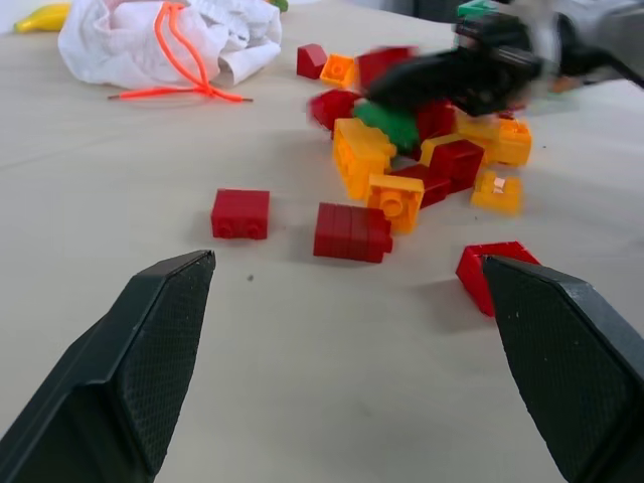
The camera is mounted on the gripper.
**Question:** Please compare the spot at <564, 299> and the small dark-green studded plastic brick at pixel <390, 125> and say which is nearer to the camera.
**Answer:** spot at <564, 299>

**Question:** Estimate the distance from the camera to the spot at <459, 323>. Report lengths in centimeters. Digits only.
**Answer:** 19.8

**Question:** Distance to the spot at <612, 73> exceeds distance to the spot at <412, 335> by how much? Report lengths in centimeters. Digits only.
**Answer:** 7.9

